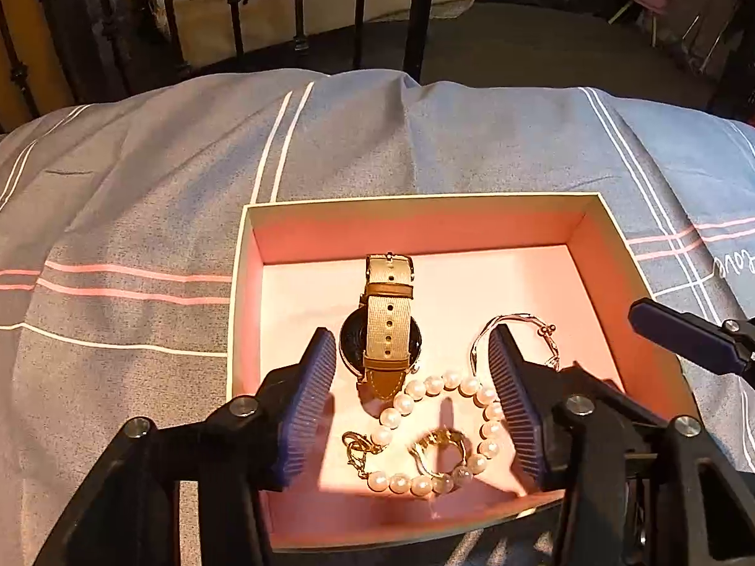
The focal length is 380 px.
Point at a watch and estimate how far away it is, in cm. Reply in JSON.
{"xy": [378, 337], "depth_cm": 13.8}
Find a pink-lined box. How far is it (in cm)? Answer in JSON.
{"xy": [550, 256], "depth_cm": 23.6}
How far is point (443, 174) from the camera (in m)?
0.261
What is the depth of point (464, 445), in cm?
16.0
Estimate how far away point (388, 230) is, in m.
0.201
